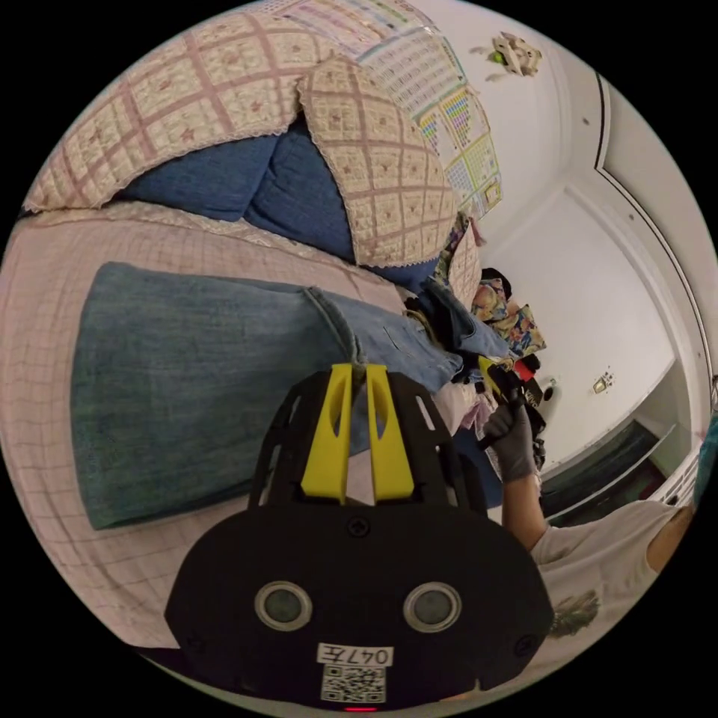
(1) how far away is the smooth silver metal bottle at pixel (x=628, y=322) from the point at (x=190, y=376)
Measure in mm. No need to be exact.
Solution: No smooth silver metal bottle in view.
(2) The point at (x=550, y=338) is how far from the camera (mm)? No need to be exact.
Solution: About 2307 mm.
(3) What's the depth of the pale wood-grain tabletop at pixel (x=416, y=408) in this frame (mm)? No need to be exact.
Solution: Not in view.
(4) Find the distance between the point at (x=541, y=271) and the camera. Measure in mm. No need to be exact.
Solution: About 2194 mm.
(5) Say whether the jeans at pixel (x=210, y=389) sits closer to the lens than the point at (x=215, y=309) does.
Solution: Yep.
